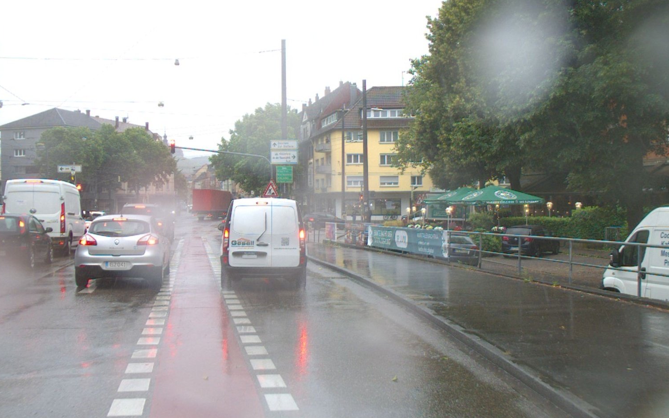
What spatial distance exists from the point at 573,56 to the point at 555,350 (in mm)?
16784

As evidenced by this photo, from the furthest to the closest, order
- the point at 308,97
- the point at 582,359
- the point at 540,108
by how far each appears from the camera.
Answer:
the point at 308,97, the point at 540,108, the point at 582,359

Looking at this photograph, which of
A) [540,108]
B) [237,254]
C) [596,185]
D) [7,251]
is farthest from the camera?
[596,185]

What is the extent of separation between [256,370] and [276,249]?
87.5 inches

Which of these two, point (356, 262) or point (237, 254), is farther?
point (356, 262)

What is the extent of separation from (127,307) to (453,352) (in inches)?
329

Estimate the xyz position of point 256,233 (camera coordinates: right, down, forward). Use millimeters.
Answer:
(-1501, 457, 13764)

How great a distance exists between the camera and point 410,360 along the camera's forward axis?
758 cm

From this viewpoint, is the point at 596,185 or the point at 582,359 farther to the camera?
the point at 596,185

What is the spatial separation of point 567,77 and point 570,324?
13164 millimetres

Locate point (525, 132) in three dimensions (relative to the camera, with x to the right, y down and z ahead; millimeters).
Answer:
(5880, -2243, 22282)

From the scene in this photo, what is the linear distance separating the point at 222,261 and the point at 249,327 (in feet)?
4.35

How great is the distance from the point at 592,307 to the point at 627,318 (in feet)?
3.46

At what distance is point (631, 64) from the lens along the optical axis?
20505 millimetres

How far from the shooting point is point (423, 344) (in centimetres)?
845

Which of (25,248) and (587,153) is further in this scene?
(587,153)

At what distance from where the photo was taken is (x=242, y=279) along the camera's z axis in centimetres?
1374

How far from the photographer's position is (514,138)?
81.3 ft

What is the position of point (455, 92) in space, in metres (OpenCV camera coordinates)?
(8.47, -7.77, 50.26)

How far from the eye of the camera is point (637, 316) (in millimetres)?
9491

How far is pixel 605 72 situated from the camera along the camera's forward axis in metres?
19.9

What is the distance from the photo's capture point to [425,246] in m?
21.0

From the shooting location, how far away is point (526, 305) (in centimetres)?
1090
